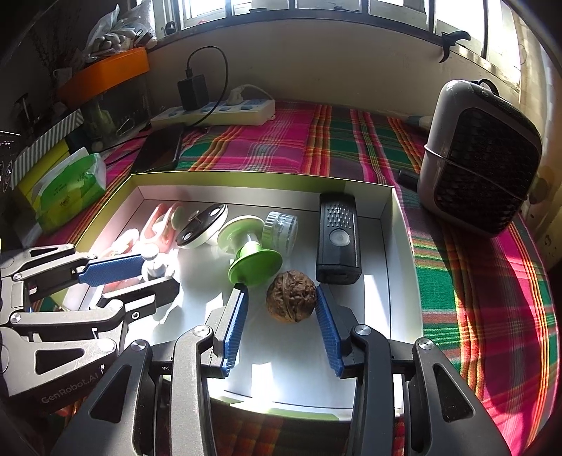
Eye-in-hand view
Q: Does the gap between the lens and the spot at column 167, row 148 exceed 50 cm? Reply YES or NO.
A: NO
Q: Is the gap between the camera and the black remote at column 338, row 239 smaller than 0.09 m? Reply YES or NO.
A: NO
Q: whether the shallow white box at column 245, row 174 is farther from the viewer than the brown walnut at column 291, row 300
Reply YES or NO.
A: YES
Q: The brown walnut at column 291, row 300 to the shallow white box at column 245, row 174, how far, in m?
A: 0.100
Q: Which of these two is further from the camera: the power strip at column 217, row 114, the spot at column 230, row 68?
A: spot at column 230, row 68
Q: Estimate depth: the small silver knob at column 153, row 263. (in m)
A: 0.126
